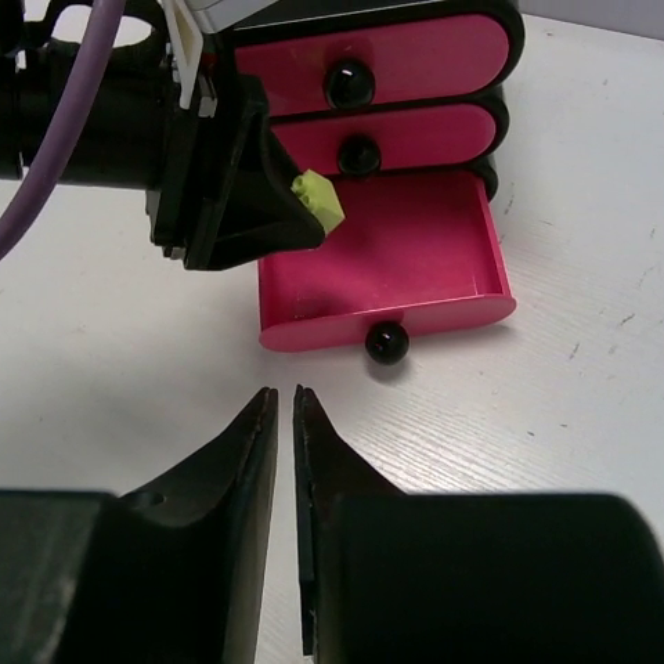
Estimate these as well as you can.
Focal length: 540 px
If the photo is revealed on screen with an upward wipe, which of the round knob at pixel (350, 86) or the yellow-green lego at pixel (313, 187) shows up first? the yellow-green lego
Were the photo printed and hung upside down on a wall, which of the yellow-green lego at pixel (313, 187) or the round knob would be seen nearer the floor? the round knob
